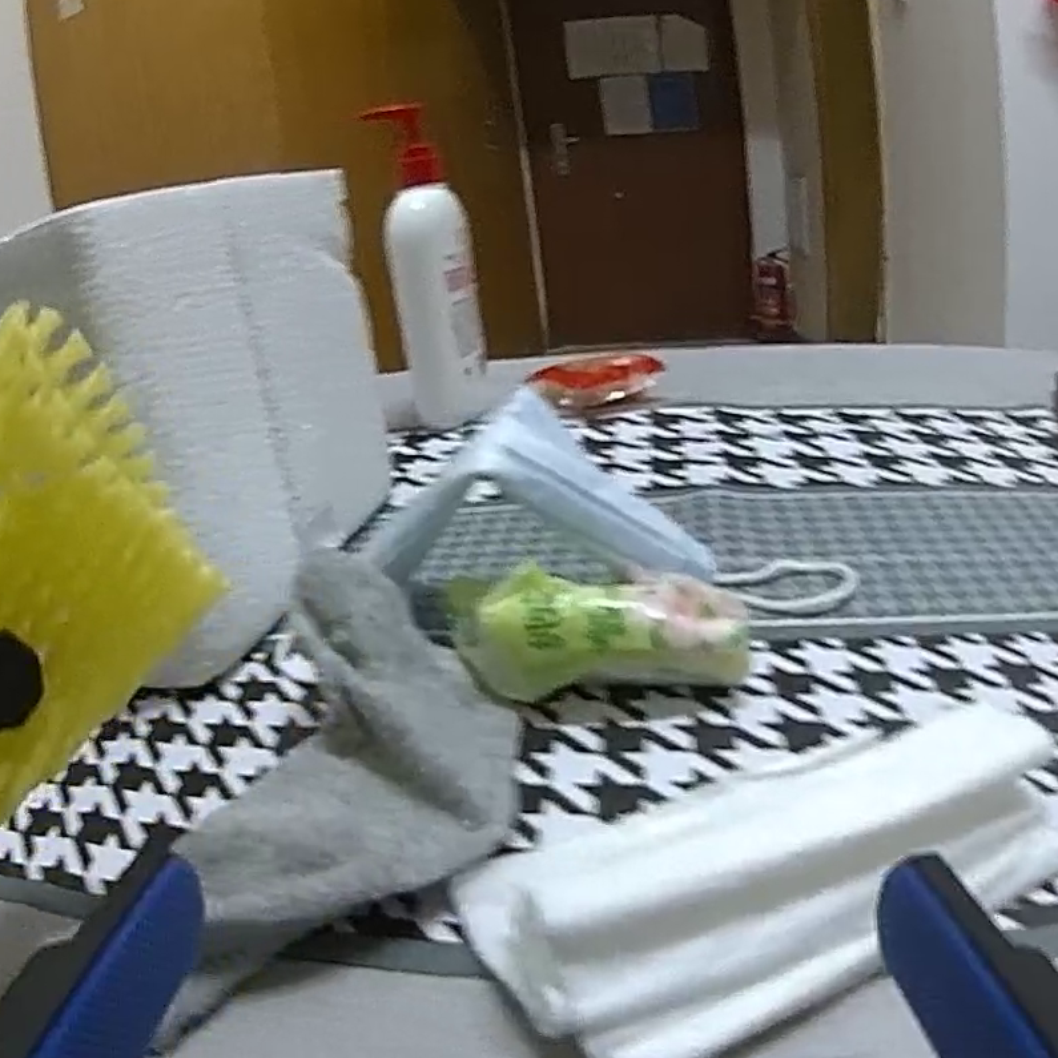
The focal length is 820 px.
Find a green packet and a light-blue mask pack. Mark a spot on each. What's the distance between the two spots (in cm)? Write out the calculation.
Green packet: pixel (604, 630), depth ≈ 21.4 cm
Light-blue mask pack: pixel (538, 490), depth ≈ 23.1 cm
Gap across the image ≈ 4.3 cm
Depth gap = 23.1 - 21.4 = 1.7 cm
Distance = √(gap across the image² + depth gap²) = √(4.3² + 1.7²) = 4.6 cm
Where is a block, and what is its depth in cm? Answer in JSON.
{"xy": [218, 357], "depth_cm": 24.6}
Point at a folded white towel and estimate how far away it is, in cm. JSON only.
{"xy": [777, 863], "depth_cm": 13.4}
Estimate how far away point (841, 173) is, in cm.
230.8
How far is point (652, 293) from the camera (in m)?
3.676
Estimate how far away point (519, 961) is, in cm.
14.5
